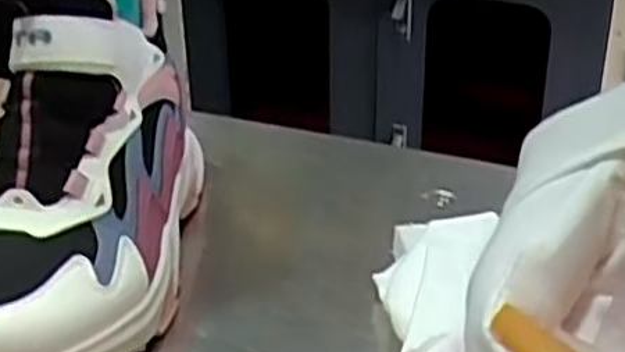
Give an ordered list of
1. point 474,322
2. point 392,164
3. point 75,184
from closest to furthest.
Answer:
point 474,322
point 75,184
point 392,164

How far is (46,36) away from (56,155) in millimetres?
57

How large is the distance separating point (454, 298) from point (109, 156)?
18.3 cm

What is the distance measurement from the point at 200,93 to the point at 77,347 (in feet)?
5.198

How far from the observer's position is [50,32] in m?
0.421

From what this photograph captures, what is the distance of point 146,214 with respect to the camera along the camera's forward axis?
445 mm

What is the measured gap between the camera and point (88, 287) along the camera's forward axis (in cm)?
39.1

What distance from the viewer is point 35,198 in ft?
1.337

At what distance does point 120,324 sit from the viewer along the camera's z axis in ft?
1.284

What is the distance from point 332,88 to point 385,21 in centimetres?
30.0

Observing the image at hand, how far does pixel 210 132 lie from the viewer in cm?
70.1

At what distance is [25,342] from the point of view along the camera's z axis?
14.41 inches

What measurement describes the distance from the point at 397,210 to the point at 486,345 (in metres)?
0.518

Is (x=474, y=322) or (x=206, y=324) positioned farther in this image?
(x=206, y=324)

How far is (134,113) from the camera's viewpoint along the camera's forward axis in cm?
45.7

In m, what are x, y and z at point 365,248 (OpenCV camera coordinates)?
(0.044, 0.059, 0.711)

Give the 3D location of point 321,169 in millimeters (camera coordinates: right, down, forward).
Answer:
(7, -5, 670)

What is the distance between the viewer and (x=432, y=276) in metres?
0.392

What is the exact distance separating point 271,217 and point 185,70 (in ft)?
4.068

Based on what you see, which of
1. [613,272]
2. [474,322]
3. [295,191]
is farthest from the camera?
[295,191]

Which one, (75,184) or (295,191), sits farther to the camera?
(295,191)

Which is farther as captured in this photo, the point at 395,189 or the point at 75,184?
the point at 395,189

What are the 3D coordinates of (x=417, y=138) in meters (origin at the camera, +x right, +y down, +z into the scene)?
(0.231, -0.083, 1.900)
